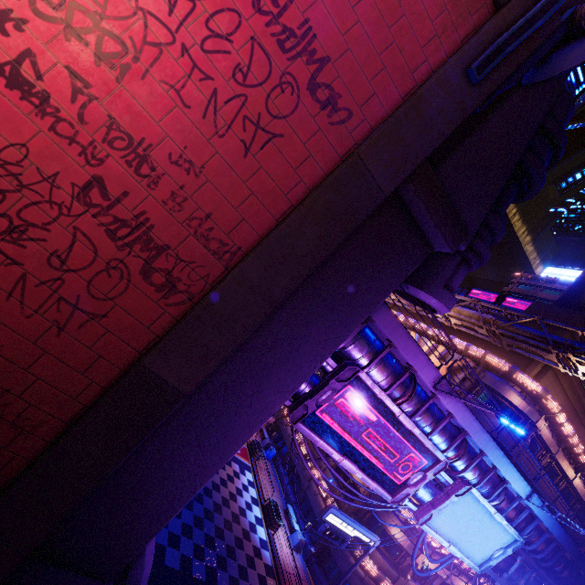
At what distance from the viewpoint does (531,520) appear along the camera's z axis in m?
17.3

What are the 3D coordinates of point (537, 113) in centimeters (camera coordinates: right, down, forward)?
(774, -566, 926)

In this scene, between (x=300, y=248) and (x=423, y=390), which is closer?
(x=300, y=248)

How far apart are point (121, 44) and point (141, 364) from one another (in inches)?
223

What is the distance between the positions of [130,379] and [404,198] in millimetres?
8030

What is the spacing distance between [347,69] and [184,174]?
406 centimetres

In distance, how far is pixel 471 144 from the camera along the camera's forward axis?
877 centimetres

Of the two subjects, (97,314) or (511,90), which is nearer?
(97,314)

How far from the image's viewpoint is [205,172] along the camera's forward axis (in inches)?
225

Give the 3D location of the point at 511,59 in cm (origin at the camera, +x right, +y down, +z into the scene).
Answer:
(517, -549, 690)

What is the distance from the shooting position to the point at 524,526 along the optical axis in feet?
55.2

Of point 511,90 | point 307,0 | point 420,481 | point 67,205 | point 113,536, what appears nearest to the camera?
point 67,205

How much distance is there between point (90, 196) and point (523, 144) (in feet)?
39.8

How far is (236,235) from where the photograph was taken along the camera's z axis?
6160mm

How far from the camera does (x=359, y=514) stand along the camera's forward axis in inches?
947

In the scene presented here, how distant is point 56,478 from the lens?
5.81 metres

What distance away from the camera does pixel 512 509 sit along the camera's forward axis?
52.6ft

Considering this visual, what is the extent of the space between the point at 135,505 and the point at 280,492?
26.4 m

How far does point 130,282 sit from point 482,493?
1913 centimetres

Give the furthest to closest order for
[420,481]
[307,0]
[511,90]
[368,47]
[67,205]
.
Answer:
[420,481], [511,90], [368,47], [307,0], [67,205]

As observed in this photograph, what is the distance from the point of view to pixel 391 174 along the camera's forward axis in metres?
6.60

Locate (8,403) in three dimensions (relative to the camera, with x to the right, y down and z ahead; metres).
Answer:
(-5.39, 2.11, 5.55)
